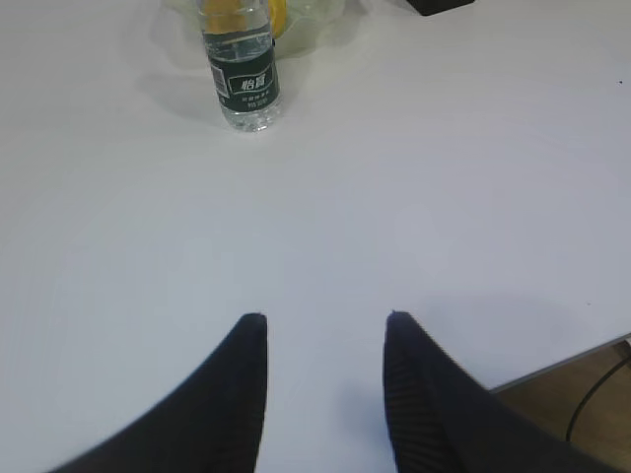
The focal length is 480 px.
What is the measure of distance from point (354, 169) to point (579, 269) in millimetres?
195

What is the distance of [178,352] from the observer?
34.2 centimetres

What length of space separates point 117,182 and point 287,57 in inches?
9.15

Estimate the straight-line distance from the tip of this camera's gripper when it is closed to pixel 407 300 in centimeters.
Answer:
24.8

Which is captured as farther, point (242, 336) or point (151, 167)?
point (151, 167)

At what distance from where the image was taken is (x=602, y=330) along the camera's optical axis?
33.8 cm

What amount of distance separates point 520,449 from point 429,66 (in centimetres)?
50.5

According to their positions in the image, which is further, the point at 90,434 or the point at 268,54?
the point at 268,54

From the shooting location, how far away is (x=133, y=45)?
1.861ft

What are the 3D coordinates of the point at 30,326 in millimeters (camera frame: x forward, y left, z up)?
(358, 209, -78)

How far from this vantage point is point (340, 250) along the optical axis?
15.20 inches

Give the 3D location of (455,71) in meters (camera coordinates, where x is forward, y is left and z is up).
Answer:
(0.515, -0.147, 0.158)

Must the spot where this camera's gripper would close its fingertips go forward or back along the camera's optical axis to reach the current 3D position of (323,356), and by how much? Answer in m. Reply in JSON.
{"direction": "forward", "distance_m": 0.215}

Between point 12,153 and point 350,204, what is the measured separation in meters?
0.328

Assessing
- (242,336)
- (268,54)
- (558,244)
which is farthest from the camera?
(268,54)

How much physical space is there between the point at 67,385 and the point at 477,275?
30.1cm

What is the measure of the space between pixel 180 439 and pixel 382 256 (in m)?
0.321

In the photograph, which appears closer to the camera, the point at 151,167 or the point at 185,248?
the point at 185,248

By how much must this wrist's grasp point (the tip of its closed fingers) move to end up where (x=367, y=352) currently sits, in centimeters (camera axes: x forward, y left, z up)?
(21.6, -3.3, -5.9)

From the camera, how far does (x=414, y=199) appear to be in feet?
1.360

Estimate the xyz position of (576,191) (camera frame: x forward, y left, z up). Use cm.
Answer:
(41.1, -21.9, 2.4)

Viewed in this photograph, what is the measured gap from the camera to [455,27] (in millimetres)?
563

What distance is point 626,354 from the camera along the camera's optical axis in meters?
0.333

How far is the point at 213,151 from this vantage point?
0.459m

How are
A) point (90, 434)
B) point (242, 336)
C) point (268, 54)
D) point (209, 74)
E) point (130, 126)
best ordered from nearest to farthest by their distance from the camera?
point (242, 336)
point (90, 434)
point (268, 54)
point (130, 126)
point (209, 74)

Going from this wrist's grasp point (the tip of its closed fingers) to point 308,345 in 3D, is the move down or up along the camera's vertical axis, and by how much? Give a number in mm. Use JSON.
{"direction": "down", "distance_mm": 56}

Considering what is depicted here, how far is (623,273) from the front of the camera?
0.364 meters
